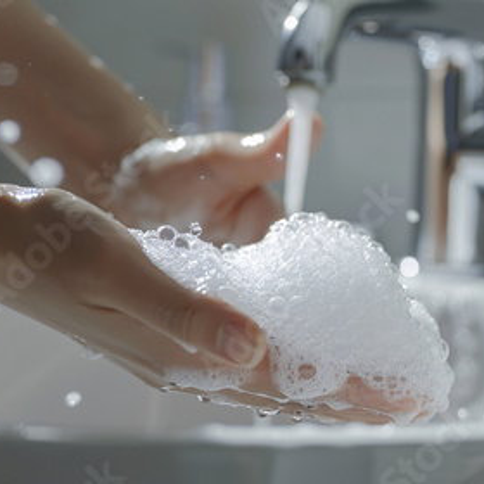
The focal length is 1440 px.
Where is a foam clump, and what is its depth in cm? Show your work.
Pixel: (315, 313)
Edge pixels: (132, 230), (453, 379)
Apparent size = sqrt((453 - 132)**2 + (379 - 230)**2) = 354 px
Physical size ~ 12.2 cm
Distance from the camera = focal length * physical size / apparent size = 1440 * 12.2 / 354 = 49.6 cm
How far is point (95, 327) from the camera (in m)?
0.453
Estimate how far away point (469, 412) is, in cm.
67.9
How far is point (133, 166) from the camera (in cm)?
62.8
